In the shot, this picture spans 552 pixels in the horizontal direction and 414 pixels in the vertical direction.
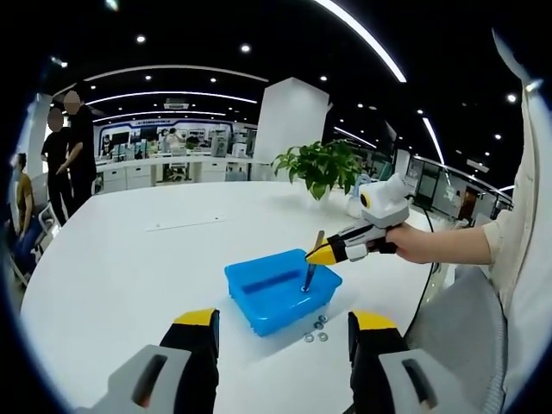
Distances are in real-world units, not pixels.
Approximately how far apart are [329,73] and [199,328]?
3.606 m

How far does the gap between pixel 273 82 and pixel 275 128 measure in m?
1.135

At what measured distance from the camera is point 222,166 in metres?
2.506

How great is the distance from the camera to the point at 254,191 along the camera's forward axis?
969 mm

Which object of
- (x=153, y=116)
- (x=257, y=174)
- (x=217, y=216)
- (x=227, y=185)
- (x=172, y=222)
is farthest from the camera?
(x=153, y=116)

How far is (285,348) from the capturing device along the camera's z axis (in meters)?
0.208

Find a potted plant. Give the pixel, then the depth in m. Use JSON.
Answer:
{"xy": [321, 165], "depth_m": 0.673}

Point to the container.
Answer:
[260,311]

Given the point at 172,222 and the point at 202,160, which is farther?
the point at 202,160

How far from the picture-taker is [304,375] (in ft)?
0.557

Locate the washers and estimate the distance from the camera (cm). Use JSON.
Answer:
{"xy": [317, 325], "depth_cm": 25.3}

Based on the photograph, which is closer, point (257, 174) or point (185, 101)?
point (257, 174)

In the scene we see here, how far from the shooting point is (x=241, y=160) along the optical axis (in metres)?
2.691

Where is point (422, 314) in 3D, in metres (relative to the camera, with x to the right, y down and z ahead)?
(0.286, 0.191, 0.267)

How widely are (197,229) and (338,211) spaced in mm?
634

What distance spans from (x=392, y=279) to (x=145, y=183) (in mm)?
2676

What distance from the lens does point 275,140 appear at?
2.804 metres

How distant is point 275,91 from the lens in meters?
2.688

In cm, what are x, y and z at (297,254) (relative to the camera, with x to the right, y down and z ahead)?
(2.4, 6.2, 36.3)

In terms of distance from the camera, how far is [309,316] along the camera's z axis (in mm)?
270
